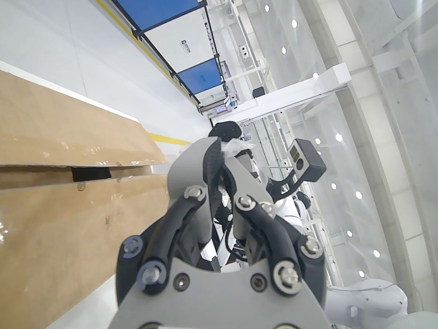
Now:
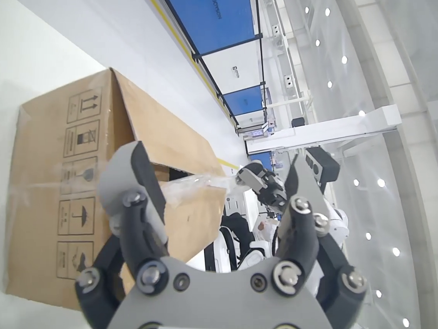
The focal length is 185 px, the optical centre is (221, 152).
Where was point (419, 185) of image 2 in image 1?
[372, 135]
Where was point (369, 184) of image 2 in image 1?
[328, 141]
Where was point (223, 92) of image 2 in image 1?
[177, 70]
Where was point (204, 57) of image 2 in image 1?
[147, 33]
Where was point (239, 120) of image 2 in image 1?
[200, 98]
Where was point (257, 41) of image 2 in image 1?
[202, 9]
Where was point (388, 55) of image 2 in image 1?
[334, 14]
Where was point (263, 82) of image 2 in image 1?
[217, 55]
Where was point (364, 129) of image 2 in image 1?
[319, 90]
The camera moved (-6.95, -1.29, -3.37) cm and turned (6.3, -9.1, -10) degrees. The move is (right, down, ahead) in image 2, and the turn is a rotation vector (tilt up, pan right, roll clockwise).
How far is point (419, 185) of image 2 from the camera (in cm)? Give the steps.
Match in image 1: (372, 135)
Lens distortion: too large to triangulate
Depth ≈ 386.3 cm
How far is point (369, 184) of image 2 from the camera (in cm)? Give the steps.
Match in image 1: (328, 141)
Lens distortion: small
With the camera's turn undone = (328, 141) rotated by (-6.3, 9.1, 10) degrees = (371, 185)
Disparity in x = 371 - 369 = 2 px, too small to triangulate
Depth ≈ 533.3 cm
